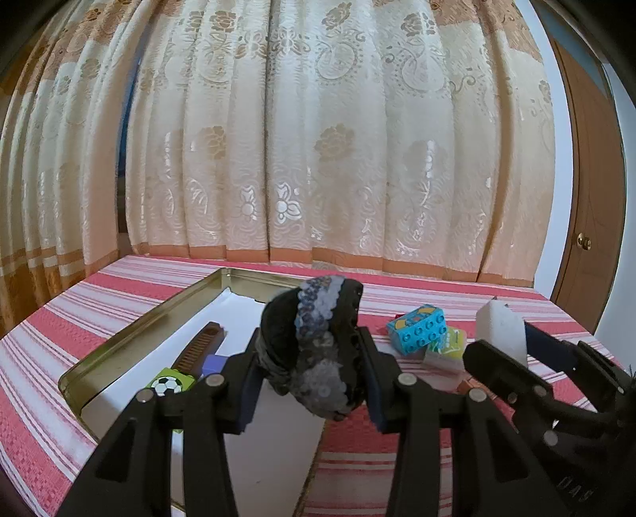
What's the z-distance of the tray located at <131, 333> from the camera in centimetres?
Around 17.9 centimeters.
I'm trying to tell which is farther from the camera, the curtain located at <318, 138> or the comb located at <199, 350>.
My answer is the curtain.
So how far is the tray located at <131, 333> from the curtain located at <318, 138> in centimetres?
Somewhere around 46.3 centimeters.
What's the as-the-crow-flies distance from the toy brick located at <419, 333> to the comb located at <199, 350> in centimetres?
Roughly 23.3 centimeters.
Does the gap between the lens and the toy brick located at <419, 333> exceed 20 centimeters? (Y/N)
Y
